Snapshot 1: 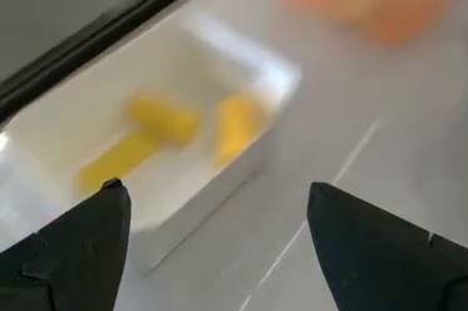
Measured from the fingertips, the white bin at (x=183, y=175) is 9.8 inches away.
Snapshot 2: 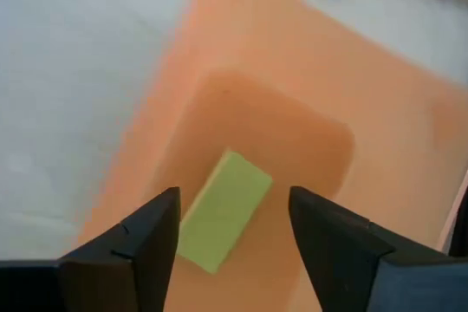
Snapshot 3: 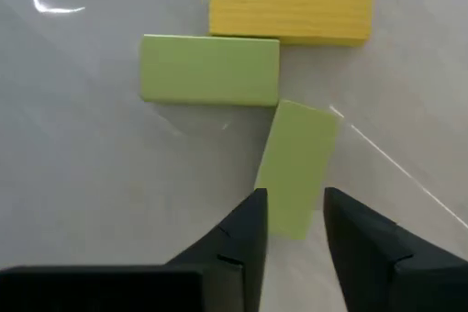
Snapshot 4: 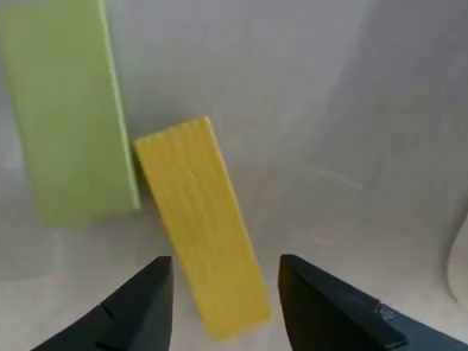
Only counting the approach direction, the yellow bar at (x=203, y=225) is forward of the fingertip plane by 0.3 inches.
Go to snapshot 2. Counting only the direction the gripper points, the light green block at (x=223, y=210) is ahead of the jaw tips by 1.3 inches.
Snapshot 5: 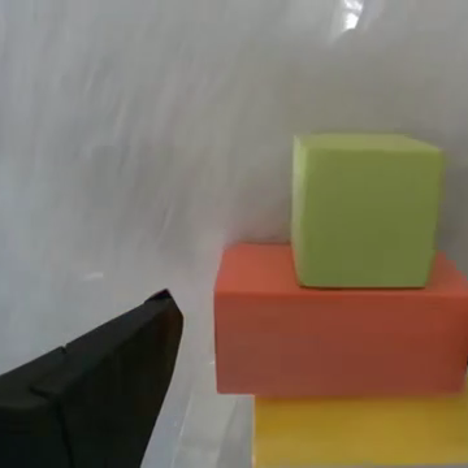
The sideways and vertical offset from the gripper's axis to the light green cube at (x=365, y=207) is 0.3 inches right and 1.2 inches up.
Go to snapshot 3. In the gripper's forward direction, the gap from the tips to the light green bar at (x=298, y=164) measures 1.0 inches.
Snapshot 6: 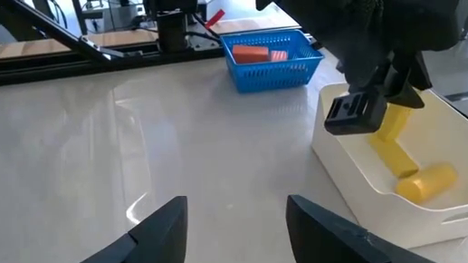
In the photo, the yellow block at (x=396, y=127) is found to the right of the gripper.
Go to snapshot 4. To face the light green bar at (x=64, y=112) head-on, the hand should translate 1.8 inches left and 1.7 inches up.
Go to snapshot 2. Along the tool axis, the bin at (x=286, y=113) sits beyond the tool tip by 3.2 inches.
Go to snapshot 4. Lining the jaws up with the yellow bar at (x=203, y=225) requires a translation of 0.3 inches left and 0.5 inches up.
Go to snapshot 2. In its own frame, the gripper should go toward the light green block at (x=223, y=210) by 0.2 inches left and 0.9 inches down.
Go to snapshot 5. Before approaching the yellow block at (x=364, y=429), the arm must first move 0.4 inches right and 0.8 inches down.
